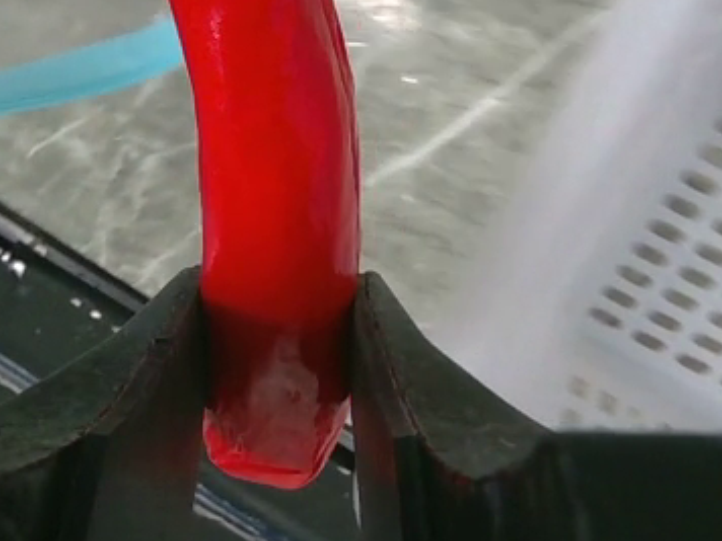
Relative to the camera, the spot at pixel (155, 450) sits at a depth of 0.088 metres.
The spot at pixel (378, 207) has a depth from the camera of 0.294 metres.
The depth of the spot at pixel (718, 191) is 0.249 metres.
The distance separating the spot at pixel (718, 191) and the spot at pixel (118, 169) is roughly 0.224 metres.
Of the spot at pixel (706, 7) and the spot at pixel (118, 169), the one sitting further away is the spot at pixel (118, 169).
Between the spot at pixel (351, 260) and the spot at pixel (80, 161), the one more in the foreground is the spot at pixel (351, 260).
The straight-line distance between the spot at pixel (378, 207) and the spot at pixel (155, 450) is 0.212 metres.
